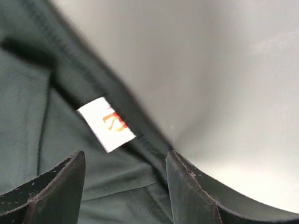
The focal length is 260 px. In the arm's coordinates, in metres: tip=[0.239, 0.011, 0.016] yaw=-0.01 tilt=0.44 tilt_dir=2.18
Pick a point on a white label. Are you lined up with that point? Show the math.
White label: pixel (107, 123)
Going straight down, the gripper lands at: (128, 150)
Error right in the picture ~ -0.012 m
Error up in the picture ~ 0.018 m
Picture right, in the arm's axes = (cos(yaw), sin(yaw)) = (cos(-0.01), sin(-0.01)) = (1.000, -0.010)
Picture up, in the arm's axes = (-sin(yaw), cos(yaw)) = (0.010, 1.000)
Move = error right * picture right + error up * picture up = -0.012 * (1.000, -0.010) + 0.018 * (0.010, 1.000) = (-0.012, 0.018) m
New position = tip + move = (0.239, 0.011) + (-0.012, 0.018) = (0.227, 0.029) m
Length of the move = sqrt((-0.012)**2 + 0.018**2) = 0.022 m
Lined up (within 0.02 m)? 0.022 >= 0.02, so no
